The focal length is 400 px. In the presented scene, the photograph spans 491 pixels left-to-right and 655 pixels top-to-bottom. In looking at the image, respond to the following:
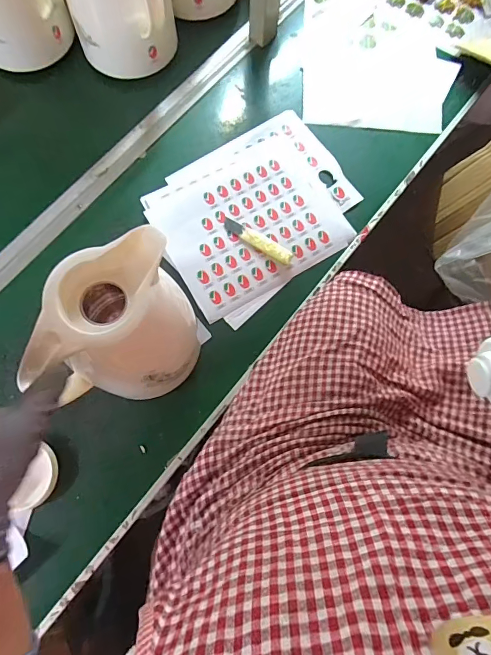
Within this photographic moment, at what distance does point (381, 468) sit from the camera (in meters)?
0.322

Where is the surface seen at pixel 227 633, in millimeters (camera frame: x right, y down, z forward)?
(-9, 156, 204)

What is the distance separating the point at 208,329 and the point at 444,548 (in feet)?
1.210

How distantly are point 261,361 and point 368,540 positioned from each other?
0.284 meters

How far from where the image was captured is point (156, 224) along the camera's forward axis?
1.826ft

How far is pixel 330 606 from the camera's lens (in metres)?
0.206

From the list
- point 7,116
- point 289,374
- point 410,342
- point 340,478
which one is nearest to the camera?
point 340,478

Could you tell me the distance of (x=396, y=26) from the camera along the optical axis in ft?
2.243

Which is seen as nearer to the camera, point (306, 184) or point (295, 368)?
point (295, 368)

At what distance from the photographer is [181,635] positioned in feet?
0.708

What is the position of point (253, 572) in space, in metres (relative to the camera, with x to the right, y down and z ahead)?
(0.005, 0.144, 0.234)

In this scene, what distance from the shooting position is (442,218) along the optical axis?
2.161 ft

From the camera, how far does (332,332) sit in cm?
48.3

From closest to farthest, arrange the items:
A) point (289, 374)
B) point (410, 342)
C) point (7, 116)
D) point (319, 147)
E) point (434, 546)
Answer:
1. point (434, 546)
2. point (289, 374)
3. point (410, 342)
4. point (319, 147)
5. point (7, 116)

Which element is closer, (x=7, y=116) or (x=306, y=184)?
(x=306, y=184)

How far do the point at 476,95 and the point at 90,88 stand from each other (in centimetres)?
63.1

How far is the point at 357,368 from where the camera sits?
1.512 feet

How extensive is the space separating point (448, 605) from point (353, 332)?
0.311 meters

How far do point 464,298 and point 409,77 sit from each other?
391 mm

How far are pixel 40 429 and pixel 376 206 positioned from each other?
0.529 metres

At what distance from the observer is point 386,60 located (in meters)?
0.689

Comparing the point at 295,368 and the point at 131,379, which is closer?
the point at 131,379

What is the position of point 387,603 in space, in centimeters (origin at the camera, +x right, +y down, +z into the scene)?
(7.2, 14.1, 20.4)
